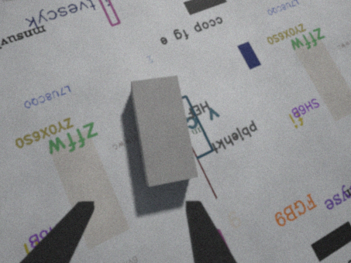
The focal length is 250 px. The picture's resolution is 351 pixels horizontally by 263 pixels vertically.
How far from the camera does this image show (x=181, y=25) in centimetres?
23.2

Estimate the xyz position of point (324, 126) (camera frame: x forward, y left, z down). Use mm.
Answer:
(242, -138, -6)

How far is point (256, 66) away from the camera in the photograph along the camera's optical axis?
239mm

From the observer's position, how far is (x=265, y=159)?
22.5cm

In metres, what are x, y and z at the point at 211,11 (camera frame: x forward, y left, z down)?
(0.240, -0.035, -0.118)

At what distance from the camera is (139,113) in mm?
186

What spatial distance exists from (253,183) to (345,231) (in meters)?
0.090

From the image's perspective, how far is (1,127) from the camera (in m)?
0.188

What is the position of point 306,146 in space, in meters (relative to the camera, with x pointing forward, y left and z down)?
(0.235, -0.118, 0.013)

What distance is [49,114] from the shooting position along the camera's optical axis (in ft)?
0.644

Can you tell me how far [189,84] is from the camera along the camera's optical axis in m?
0.224

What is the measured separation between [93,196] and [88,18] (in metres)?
0.155

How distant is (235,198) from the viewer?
0.215 metres

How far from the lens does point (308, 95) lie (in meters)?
0.244
